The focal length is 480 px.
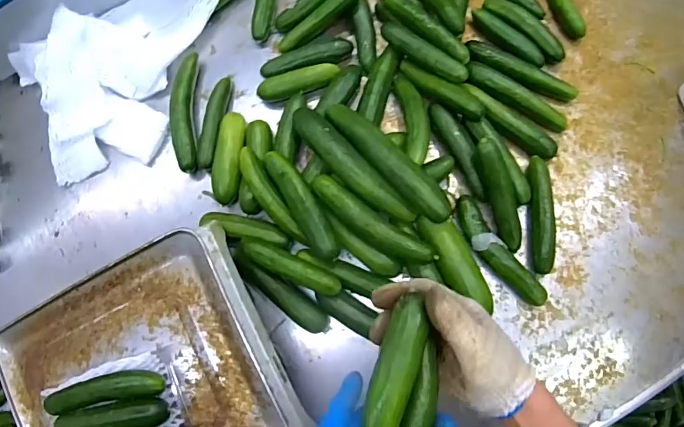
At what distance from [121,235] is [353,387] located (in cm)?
39.9

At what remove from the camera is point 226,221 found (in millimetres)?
529

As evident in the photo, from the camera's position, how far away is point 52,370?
45.2 centimetres

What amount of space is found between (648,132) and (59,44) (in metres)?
0.827

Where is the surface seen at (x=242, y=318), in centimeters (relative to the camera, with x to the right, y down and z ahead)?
(-9.8, 10.3, 45.1)

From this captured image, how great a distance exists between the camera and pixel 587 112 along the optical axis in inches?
21.72

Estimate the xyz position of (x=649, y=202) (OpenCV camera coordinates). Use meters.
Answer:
(0.402, -0.014, 0.526)

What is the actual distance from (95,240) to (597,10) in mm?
788

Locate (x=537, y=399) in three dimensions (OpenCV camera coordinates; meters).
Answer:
(0.160, 0.154, 0.345)

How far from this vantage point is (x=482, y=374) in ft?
1.093

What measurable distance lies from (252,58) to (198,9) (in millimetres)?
113

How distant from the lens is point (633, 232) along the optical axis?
0.520 meters

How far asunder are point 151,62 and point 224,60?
10.7cm

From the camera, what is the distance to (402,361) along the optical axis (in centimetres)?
33.6

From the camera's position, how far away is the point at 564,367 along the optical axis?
19.67 inches

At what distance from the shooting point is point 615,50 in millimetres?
566

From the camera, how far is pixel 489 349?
0.331 m
